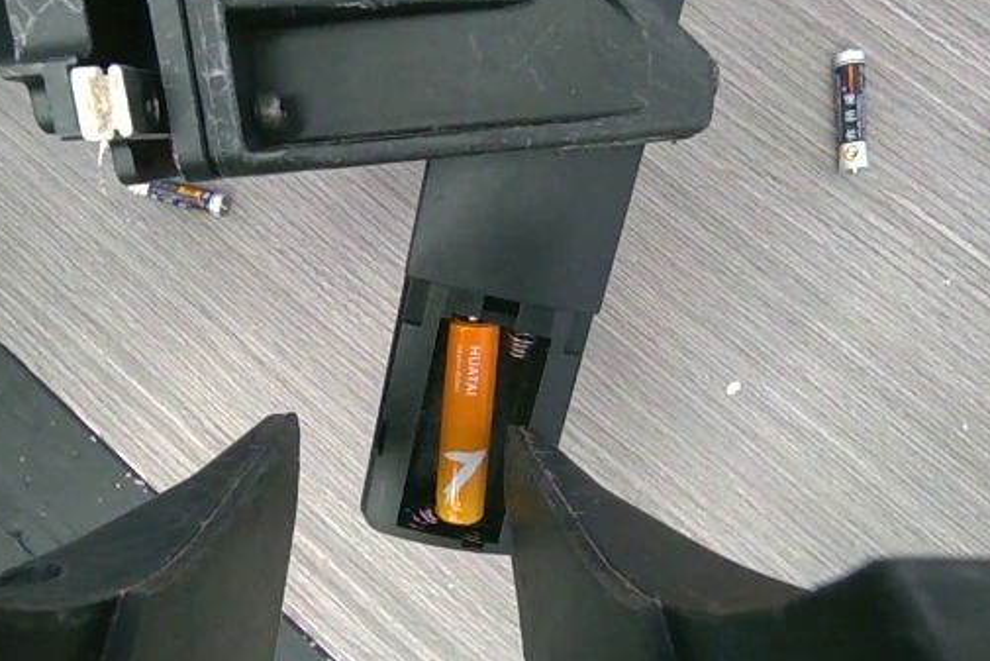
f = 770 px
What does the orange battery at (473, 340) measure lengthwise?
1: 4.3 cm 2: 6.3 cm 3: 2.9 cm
1
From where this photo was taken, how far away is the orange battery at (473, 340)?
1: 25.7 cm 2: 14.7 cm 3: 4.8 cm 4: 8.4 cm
2
